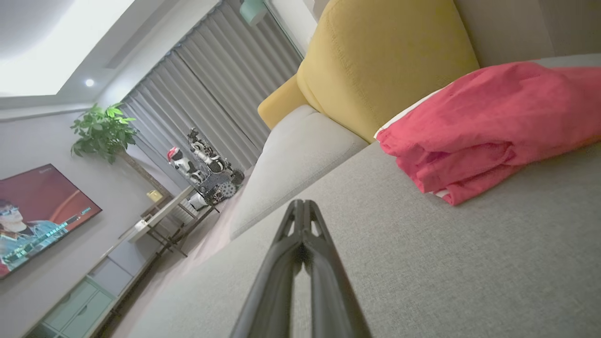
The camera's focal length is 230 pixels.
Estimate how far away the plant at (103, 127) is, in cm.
293.4
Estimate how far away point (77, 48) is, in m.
2.392
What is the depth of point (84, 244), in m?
2.230
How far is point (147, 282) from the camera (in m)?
2.366
